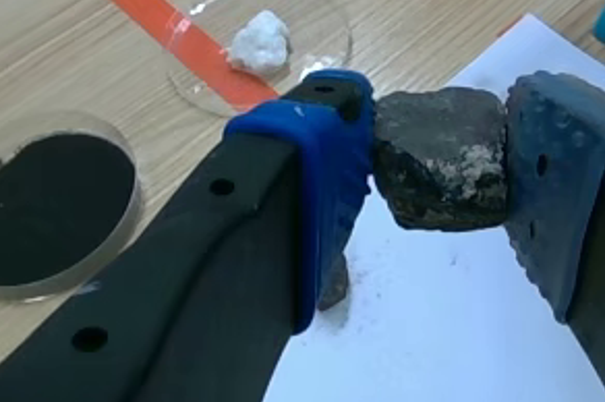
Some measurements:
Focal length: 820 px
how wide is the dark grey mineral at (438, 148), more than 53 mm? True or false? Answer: False.
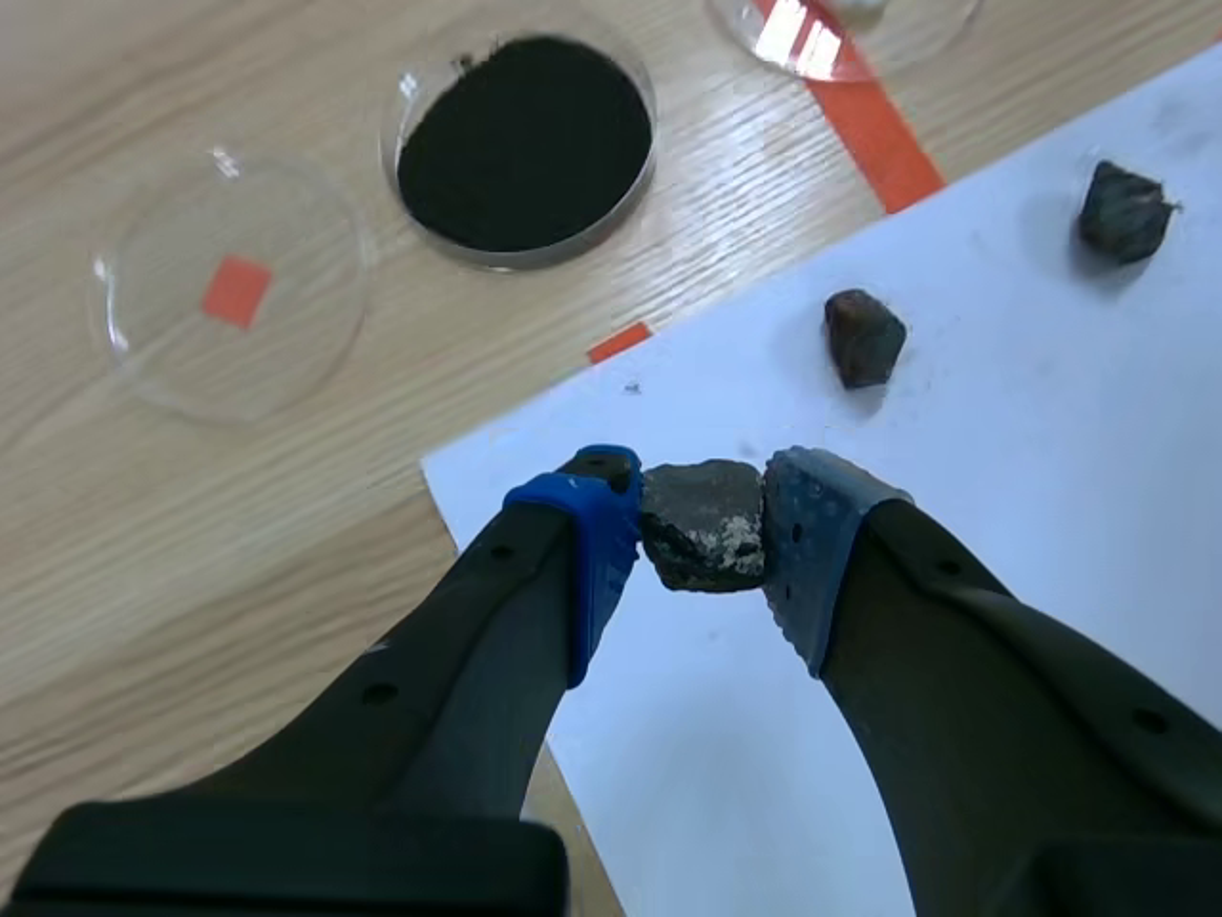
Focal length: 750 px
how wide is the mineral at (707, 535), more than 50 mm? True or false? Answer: False.
